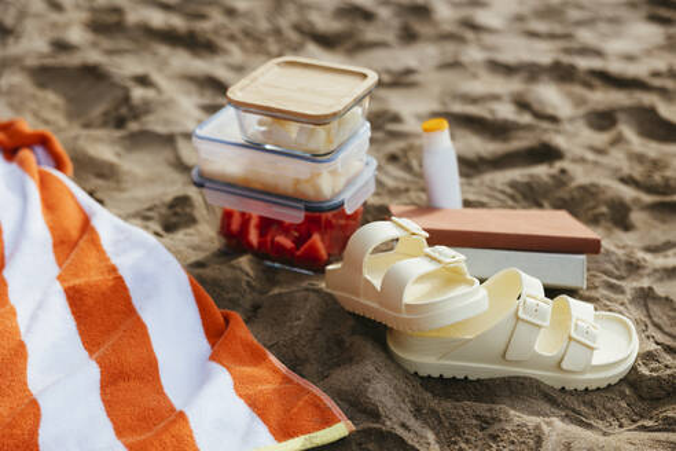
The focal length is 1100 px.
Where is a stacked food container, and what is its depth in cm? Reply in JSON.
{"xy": [289, 161], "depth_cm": 115.3}
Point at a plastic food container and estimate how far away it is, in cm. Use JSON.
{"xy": [287, 220], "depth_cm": 118.5}
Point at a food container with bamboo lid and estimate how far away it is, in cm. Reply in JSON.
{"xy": [302, 103], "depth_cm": 114.4}
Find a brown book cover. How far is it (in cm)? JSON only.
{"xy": [502, 230], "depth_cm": 118.2}
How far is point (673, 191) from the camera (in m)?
1.352
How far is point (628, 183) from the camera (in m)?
1.365
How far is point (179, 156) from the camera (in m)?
1.434
